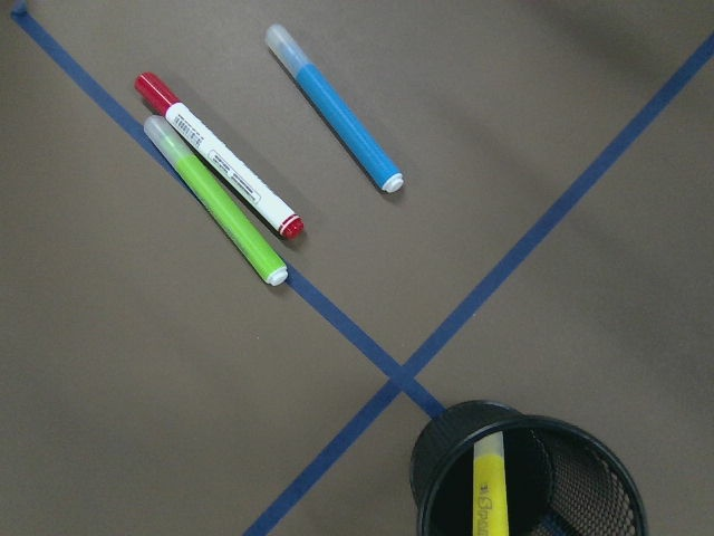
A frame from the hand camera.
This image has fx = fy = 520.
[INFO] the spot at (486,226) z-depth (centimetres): 32
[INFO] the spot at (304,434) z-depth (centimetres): 30
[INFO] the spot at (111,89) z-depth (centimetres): 34
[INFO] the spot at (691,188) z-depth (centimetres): 32
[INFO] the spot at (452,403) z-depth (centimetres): 30
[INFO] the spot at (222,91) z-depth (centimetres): 34
